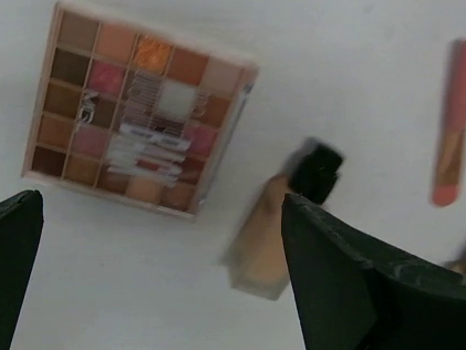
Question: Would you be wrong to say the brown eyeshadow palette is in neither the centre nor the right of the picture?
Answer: No

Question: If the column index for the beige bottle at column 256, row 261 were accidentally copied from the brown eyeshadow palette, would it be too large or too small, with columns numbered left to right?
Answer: Too small

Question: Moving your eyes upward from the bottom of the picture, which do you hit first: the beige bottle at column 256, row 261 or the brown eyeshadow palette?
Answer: The beige bottle

